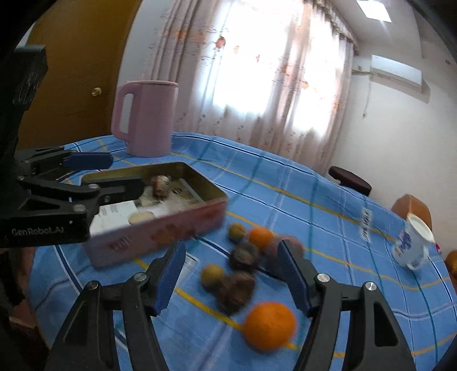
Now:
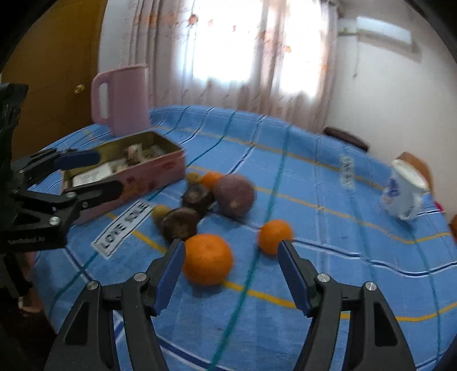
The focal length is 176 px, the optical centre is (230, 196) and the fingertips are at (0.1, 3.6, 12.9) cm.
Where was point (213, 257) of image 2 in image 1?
[284, 326]
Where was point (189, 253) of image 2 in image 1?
[258, 321]
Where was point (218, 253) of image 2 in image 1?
[288, 322]
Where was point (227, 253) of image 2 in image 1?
[293, 321]
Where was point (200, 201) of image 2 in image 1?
[253, 262]
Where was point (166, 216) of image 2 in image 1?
[227, 282]
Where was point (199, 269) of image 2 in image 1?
[264, 335]
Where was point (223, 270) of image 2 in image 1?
[287, 336]
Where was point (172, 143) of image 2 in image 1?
[210, 182]
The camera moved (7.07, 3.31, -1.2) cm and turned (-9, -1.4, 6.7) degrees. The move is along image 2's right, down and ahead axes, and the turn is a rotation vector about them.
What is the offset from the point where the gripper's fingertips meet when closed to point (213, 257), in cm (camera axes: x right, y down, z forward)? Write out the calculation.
Same point in image 1: (284, 326)
Lens distortion: too large to triangulate
Estimated depth ≈ 13.1 cm
Right of the camera ≈ -1.3 cm
Down from the camera ≈ 4.8 cm
From the fingertips = (right, down, depth) − fingertips = (-1.3, 4.8, 13.1) − (0.1, 3.6, 12.9) = (-1.4, 1.2, 0.2) cm
If I closed now, would that point be between the fingertips? maybe
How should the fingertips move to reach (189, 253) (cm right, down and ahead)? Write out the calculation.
Same point in image 1: (258, 321)
Lens distortion: too large to triangulate
Estimated depth ≈ 13.2 cm
Right of the camera ≈ -3.3 cm
Down from the camera ≈ 4.6 cm
From the fingertips = (right, down, depth) − fingertips = (-3.3, 4.6, 13.2) − (0.1, 3.6, 12.9) = (-3.4, 1.0, 0.3) cm
If I closed now, would that point be between the fingertips? maybe
